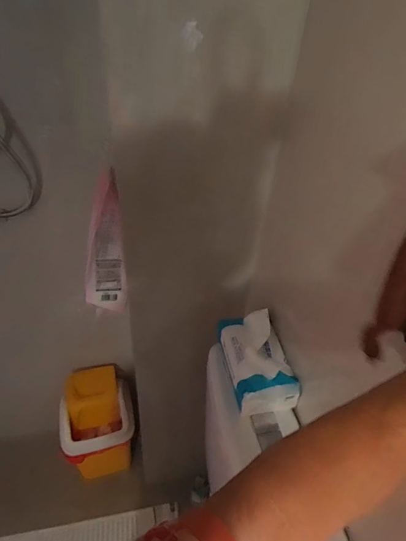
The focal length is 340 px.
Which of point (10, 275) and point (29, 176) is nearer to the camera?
point (29, 176)

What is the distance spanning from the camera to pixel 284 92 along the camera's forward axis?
18.99 inches

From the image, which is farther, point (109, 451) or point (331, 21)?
point (109, 451)

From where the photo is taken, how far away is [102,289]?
691 millimetres

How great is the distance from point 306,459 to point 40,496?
1578 mm

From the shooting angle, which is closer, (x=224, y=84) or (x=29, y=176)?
(x=224, y=84)

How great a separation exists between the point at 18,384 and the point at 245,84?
4.755ft

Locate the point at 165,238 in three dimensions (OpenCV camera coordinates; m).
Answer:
(-0.078, -0.068, 0.726)

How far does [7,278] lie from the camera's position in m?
1.06

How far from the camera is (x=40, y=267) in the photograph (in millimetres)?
1134

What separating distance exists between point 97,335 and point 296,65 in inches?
60.81

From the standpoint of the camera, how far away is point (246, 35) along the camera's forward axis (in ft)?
1.44

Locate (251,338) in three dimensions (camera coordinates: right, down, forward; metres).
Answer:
(0.078, 0.110, 0.558)

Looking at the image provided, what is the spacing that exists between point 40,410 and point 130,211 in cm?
137.8

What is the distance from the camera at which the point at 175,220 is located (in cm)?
72.6

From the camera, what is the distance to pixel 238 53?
0.45 m

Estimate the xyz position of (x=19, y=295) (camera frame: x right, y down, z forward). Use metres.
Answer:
(-0.612, 0.083, 1.148)

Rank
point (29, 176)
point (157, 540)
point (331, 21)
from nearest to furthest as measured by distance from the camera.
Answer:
point (157, 540) < point (331, 21) < point (29, 176)

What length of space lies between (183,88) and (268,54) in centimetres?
18.4

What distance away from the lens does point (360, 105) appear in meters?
0.50

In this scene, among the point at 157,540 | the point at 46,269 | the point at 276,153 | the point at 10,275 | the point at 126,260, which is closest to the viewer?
the point at 157,540

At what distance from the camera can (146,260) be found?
0.72 meters

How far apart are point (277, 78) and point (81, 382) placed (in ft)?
3.29
